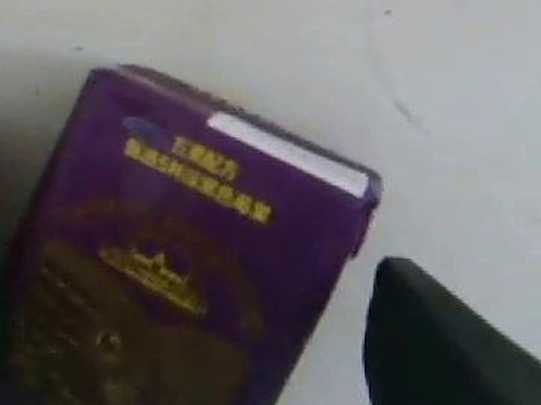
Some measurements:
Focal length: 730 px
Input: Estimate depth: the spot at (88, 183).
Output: 113 millimetres
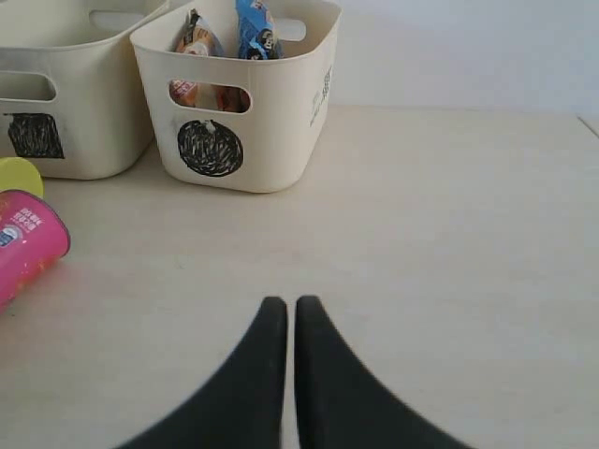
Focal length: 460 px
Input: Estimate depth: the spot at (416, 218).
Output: 446 millimetres
